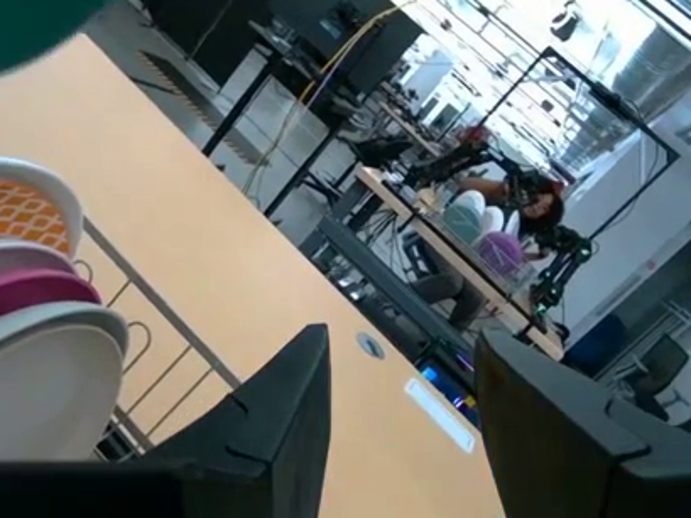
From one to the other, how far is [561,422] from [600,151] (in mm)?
3373

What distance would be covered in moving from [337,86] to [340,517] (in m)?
2.32

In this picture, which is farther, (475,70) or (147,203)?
(475,70)

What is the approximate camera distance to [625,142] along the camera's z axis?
9.786 feet

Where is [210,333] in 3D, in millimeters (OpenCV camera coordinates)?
(-191, 105, 774)

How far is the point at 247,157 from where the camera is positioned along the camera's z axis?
3527 mm

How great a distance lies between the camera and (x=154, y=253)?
0.84 m

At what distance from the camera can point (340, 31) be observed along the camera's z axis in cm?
263.5

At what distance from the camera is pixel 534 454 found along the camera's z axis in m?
0.08

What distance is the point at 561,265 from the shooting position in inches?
107.74

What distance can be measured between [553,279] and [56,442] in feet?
8.68

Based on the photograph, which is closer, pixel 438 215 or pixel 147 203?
pixel 147 203

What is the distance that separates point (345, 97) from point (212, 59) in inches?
112.87

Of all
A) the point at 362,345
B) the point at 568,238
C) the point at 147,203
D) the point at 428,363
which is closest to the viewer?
the point at 147,203

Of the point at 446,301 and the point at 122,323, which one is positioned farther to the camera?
the point at 446,301

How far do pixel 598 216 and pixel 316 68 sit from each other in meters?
1.75

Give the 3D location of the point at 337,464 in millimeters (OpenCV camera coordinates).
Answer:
(-12, 278, 738)

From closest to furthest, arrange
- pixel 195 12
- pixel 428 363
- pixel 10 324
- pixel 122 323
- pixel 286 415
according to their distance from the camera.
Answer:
pixel 286 415, pixel 10 324, pixel 122 323, pixel 428 363, pixel 195 12

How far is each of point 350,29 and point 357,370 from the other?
6.808 ft

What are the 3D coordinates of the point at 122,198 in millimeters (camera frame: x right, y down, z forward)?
(-367, -100, 902)

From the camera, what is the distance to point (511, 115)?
10.916ft

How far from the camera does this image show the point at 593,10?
3.50 m

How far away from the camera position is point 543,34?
3.61m
